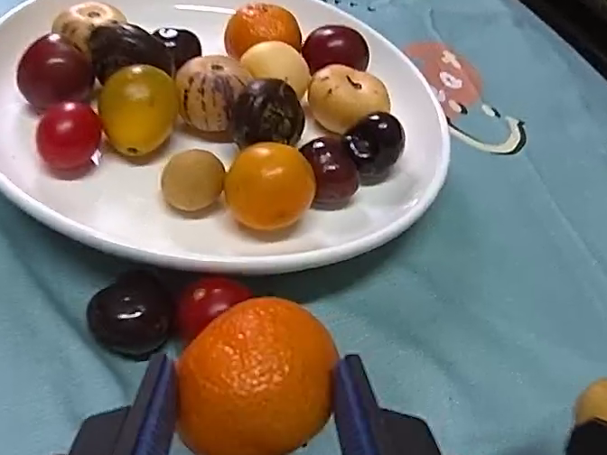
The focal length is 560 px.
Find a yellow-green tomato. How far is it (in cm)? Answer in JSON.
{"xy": [138, 110], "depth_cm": 24.3}
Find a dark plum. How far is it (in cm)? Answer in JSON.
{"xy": [129, 315], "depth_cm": 19.1}
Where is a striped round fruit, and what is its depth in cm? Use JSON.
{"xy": [213, 94], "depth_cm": 25.8}
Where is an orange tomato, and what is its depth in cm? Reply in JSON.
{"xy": [269, 187], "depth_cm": 22.3}
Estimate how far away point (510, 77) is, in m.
0.406
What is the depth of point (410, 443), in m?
0.090
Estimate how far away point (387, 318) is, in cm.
23.2
